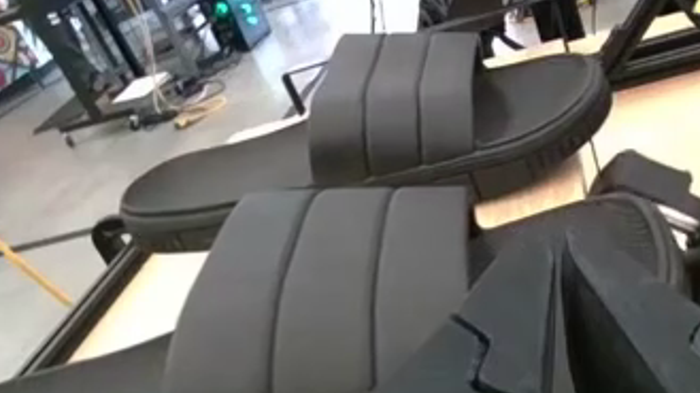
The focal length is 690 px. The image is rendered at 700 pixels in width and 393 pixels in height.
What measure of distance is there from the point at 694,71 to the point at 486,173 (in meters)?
0.474

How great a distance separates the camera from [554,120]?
0.295 m

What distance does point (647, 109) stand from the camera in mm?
624

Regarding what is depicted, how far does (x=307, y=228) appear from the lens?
0.694 feet

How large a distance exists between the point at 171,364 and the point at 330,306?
40 millimetres

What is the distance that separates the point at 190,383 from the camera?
0.601 ft

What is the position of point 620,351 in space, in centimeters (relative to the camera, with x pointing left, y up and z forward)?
(-2.9, -1.7, 7.1)

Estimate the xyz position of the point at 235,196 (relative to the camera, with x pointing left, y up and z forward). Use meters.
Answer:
(0.055, 0.001, 0.360)

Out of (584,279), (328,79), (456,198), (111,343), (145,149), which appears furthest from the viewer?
(145,149)

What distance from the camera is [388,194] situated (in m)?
0.222

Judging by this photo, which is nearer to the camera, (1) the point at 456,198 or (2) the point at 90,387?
(1) the point at 456,198

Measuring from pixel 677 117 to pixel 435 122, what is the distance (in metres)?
0.387

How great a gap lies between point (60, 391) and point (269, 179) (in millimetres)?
134

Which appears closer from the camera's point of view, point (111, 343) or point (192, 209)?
point (192, 209)

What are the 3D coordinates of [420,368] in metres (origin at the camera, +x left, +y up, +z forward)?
(-0.007, -0.016, 0.065)

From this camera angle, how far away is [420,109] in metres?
0.312

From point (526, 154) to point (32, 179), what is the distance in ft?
15.531

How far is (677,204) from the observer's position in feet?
0.926

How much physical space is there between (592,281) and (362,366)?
0.334ft

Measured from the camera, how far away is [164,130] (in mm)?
4486

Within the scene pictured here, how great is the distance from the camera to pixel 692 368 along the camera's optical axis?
0.195ft

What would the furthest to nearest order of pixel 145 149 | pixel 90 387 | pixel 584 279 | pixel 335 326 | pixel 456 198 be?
pixel 145 149
pixel 90 387
pixel 456 198
pixel 335 326
pixel 584 279

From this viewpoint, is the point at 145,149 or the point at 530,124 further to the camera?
the point at 145,149
